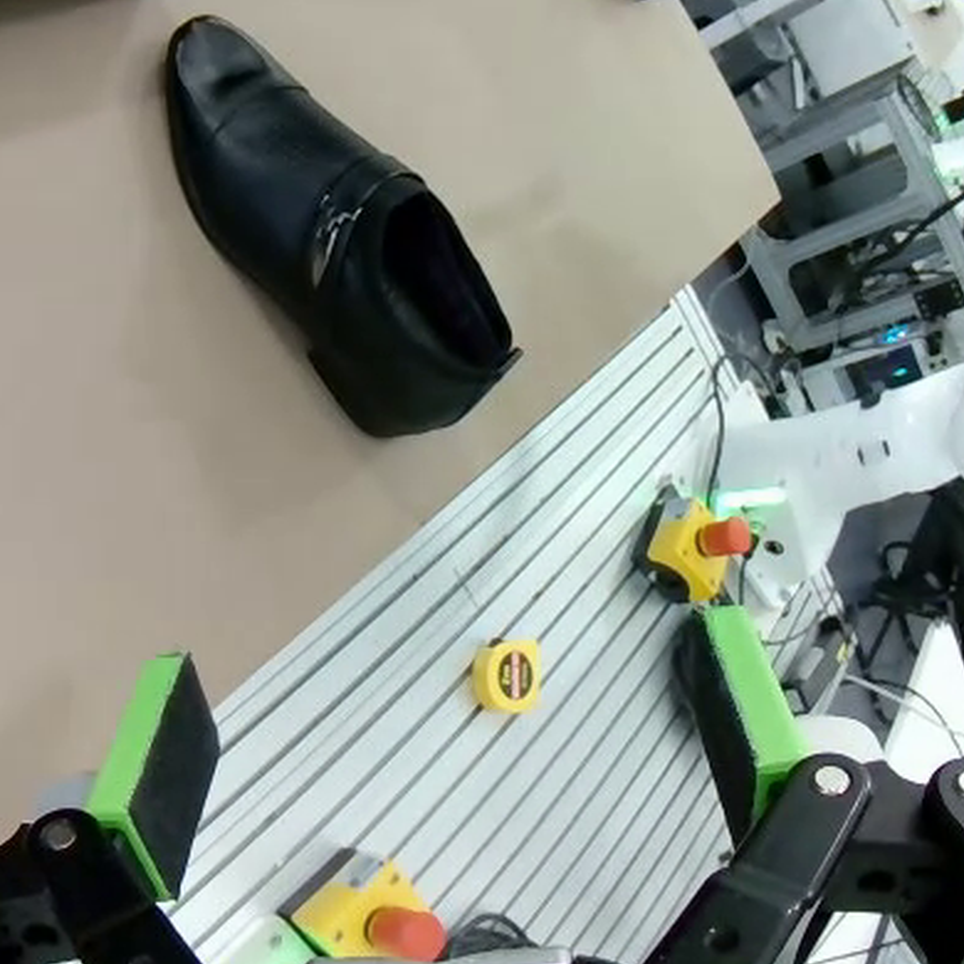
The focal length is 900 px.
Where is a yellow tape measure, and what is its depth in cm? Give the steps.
Position in the image: (505, 671)
Opposite edges: (505, 641), (505, 713)
Span in pixels = 713 - 641 = 72 px
Physical span ≈ 5.8 cm
Depth = focal length × physical span / span in pixels = 900 × 5.8 / 72 = 72.5 cm
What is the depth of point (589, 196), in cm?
73.3
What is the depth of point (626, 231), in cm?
75.7
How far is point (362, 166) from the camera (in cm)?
46.1
